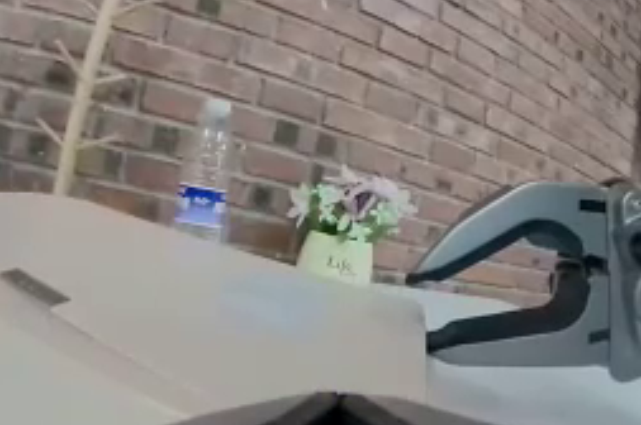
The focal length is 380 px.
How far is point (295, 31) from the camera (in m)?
0.634
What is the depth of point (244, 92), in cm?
61.5
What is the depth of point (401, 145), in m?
0.743
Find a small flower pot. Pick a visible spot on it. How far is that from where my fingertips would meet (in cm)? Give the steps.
Where the fingertips would meet: pixel (362, 389), depth ~ 11.0 cm
Small flower pot: pixel (328, 256), depth ~ 59.6 cm
Forward = object depth - fingertip depth = 59.6 - 11.0 = 48.6 cm
Right of the fingertips ~ -2.1 cm
Down from the fingertips ~ 1.4 cm
Straight-line distance = sqrt(forward**2 + right**2 + down**2) = sqrt(48.6**2 + (-2.1)**2 + 1.4**2) = 48.7 cm
